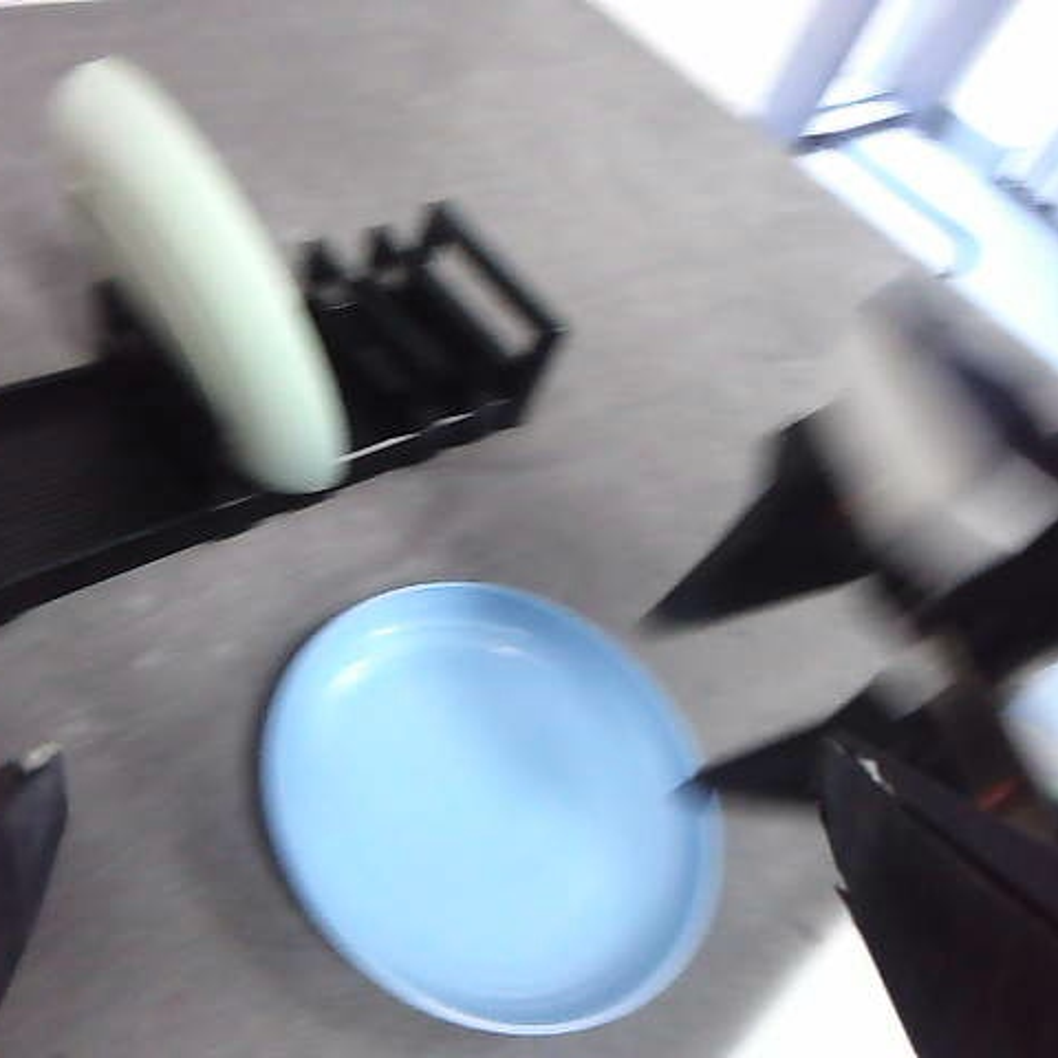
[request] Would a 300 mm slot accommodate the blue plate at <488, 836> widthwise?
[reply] Yes.
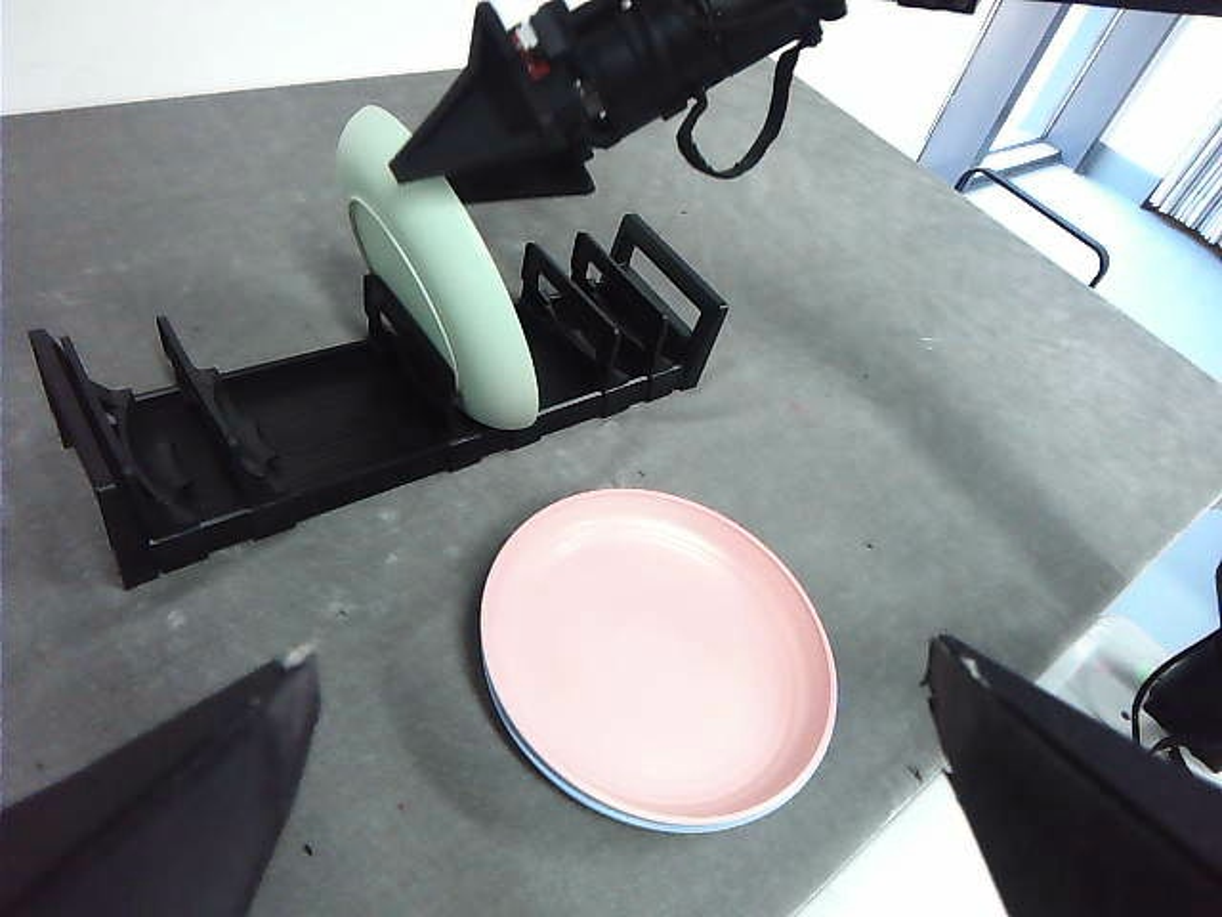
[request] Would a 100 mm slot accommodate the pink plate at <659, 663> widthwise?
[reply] No.
